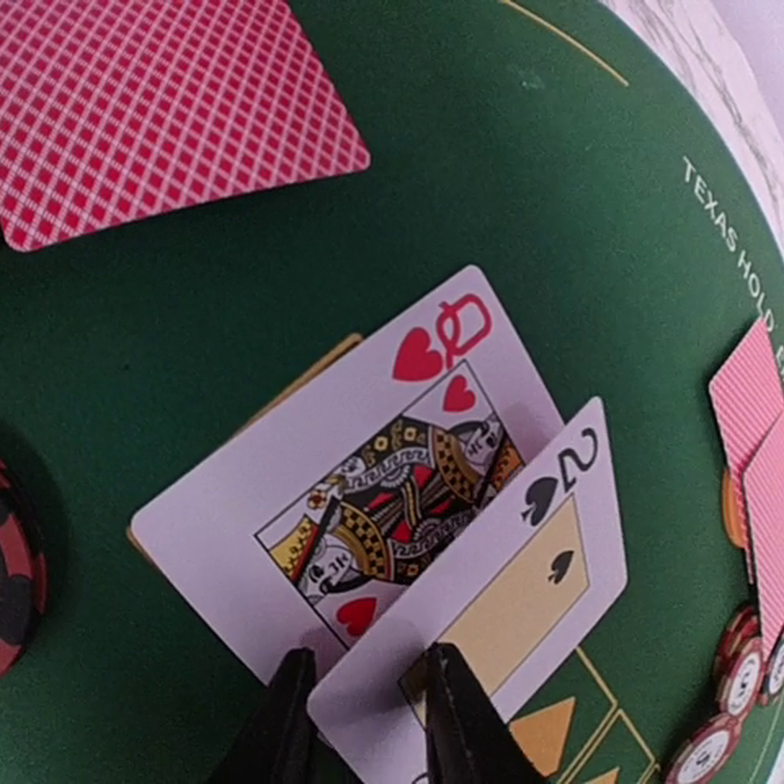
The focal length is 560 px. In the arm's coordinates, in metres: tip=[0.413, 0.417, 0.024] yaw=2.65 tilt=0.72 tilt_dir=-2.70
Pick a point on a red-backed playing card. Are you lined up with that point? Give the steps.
Red-backed playing card: at (134, 110)
Spot straight below the gripper: (359, 664)
Gap right in the image: about -0.045 m
Gap up in the image: about 0.093 m
Image right, in the arm's axes = (cos(yaw), sin(yaw)) = (cos(2.65), sin(2.65)) = (-0.882, 0.472)
Image up, in the arm's axes = (-sin(yaw), cos(yaw)) = (-0.472, -0.882)
Move = gap right * image right + gap up * image up = -0.045 * (-0.882, 0.472) + 0.093 * (-0.472, -0.882) = (-0.004, -0.103) m
Target = tip + move = (0.413, 0.417) + (-0.004, -0.103) = (0.409, 0.314) m
Distance to move = sqrt((-0.004)^2 + (-0.103)^2) = 0.103 m
Lined up (within 0.02 m)? 0.103 >= 0.02, so no
